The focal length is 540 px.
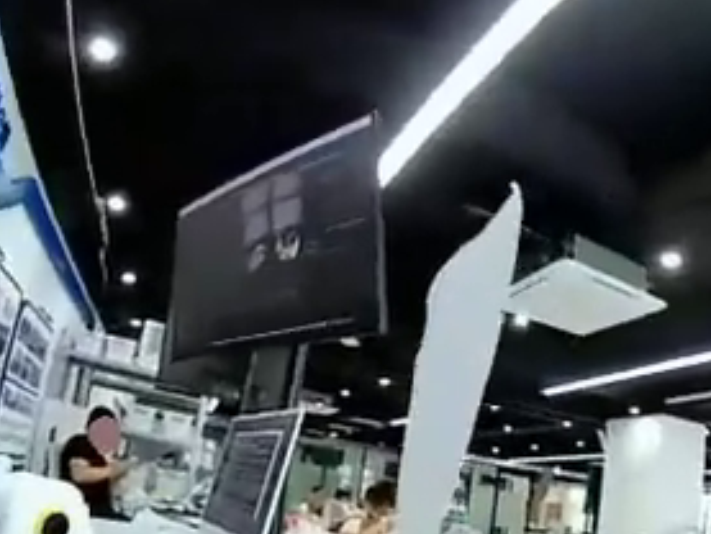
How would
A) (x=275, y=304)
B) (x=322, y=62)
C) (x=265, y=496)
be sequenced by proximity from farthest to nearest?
(x=322, y=62), (x=275, y=304), (x=265, y=496)

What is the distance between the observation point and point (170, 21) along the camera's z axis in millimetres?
2411

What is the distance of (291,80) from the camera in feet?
8.888

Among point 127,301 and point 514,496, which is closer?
point 514,496

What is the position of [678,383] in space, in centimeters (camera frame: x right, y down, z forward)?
(310.2, 100.2, 444.5)

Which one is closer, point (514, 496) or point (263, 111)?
point (263, 111)

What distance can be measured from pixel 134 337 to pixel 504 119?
13.394ft

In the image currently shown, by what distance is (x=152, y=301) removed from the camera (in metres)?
5.463

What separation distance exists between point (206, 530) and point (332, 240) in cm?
58.0

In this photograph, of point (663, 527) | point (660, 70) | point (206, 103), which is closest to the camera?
point (660, 70)

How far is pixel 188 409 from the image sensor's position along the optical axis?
4.822 metres

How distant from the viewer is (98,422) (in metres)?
3.054

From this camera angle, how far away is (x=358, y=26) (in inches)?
92.16

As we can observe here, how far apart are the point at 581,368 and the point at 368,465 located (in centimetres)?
210.9

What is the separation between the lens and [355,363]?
4895 mm

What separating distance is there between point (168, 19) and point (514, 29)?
5.447ft

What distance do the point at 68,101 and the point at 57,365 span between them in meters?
2.423

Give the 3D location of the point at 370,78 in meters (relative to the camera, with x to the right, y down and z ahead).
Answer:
(0.056, -0.960, 2.616)

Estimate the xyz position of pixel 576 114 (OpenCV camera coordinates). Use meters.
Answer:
(1.073, -0.822, 2.514)

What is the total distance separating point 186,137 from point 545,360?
349.1 cm

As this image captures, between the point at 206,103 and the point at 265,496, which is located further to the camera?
the point at 206,103

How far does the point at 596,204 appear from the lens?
10.009 feet

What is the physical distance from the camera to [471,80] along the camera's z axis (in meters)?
2.001
